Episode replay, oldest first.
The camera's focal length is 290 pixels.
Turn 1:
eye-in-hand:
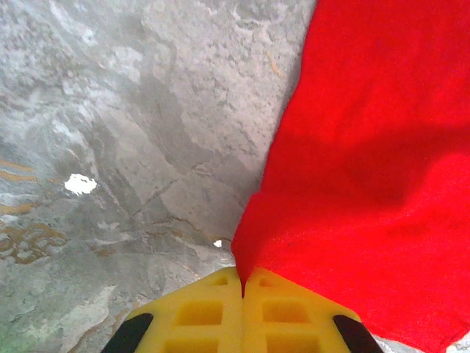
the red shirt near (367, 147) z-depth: 121 millimetres
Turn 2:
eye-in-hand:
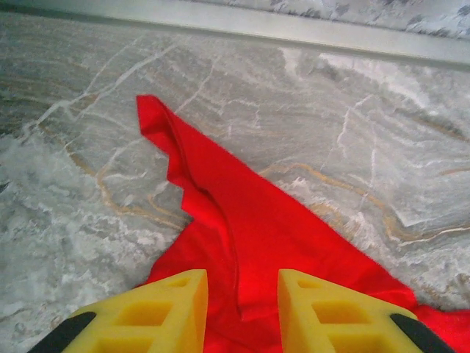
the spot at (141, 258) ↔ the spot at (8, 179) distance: 97 millimetres
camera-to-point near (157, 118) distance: 193 millimetres
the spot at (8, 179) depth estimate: 180 millimetres
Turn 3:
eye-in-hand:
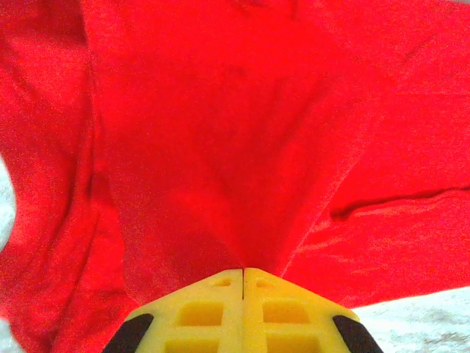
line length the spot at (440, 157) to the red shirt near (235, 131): 205 millimetres
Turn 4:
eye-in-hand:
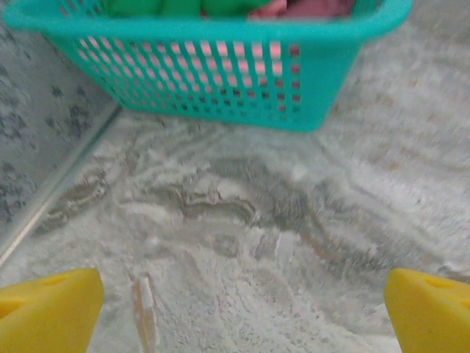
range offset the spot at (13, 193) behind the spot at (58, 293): 205 millimetres
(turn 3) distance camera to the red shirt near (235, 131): 215 millimetres
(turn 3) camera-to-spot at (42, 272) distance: 195 millimetres
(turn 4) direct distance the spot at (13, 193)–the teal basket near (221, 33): 264 millimetres
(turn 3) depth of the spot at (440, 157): 273 millimetres
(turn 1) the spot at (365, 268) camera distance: 135 millimetres
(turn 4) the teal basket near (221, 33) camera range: 146 millimetres
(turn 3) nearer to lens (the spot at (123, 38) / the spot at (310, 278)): the spot at (123, 38)
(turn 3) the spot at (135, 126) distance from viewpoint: 192 millimetres
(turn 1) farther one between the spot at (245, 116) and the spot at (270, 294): the spot at (245, 116)
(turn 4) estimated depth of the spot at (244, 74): 182 millimetres
